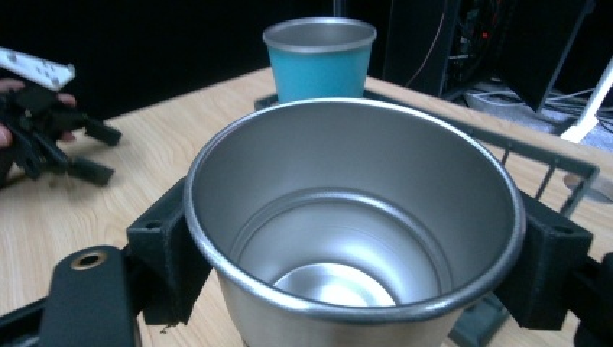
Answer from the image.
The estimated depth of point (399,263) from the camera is 11.8 cm.
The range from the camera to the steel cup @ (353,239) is 13.0 cm.
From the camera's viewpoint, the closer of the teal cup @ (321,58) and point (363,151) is point (363,151).
